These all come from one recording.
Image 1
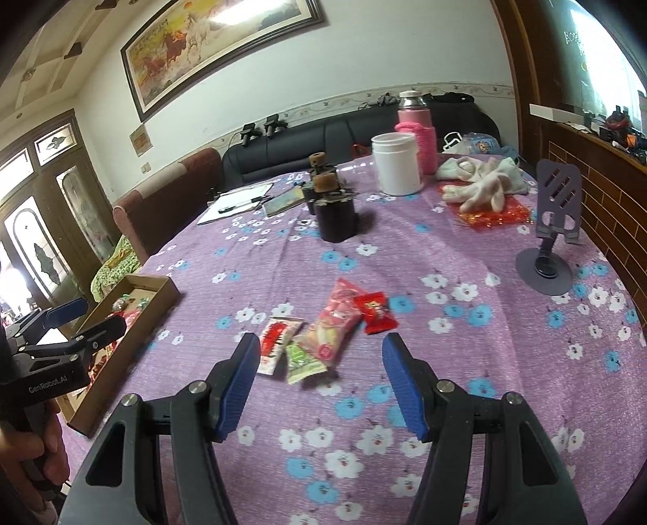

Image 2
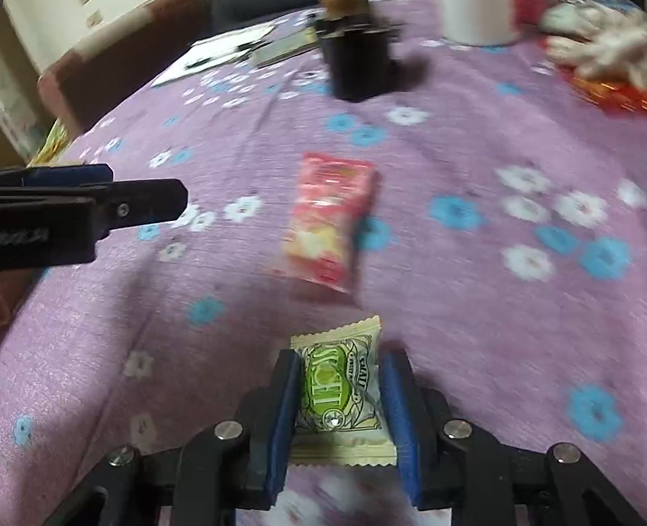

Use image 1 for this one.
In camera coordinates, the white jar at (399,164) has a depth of 38.0cm.
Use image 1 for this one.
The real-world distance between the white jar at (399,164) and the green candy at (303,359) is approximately 34.8cm.
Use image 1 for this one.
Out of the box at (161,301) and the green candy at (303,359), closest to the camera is the green candy.
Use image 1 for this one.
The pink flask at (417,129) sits 39.7cm from the camera.
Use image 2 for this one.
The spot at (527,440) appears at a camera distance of 10.0cm.
